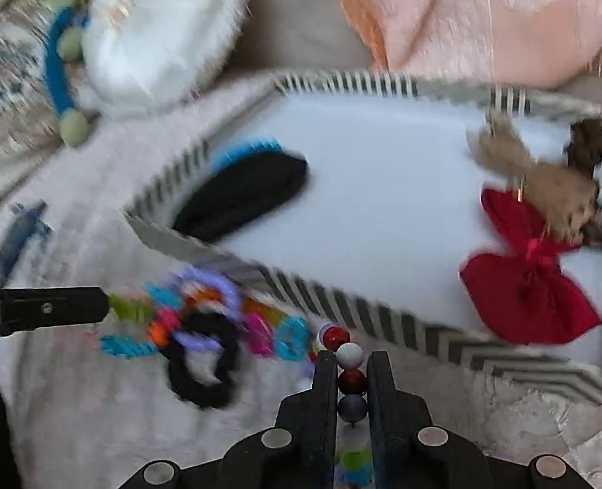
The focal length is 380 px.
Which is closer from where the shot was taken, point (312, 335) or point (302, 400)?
point (302, 400)

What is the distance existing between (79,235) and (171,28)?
30.5 centimetres

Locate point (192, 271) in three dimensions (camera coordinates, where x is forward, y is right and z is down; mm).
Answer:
(247, -73, 17)

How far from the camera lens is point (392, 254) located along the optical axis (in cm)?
21.9

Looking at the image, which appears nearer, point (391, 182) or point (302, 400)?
point (302, 400)

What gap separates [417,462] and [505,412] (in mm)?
104

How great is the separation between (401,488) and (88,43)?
0.766 metres

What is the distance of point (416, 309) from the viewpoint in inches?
7.44

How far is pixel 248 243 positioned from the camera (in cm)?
25.9

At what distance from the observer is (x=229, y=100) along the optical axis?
478 mm

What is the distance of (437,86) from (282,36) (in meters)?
0.346

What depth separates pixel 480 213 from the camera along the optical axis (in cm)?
22.3

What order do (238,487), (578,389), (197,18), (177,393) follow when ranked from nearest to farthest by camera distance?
1. (238,487)
2. (578,389)
3. (177,393)
4. (197,18)

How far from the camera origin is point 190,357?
20.4cm

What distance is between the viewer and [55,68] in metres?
0.563

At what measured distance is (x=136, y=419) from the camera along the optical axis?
0.182 m

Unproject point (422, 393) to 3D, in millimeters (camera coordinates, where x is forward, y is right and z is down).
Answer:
(159, 55, 68)
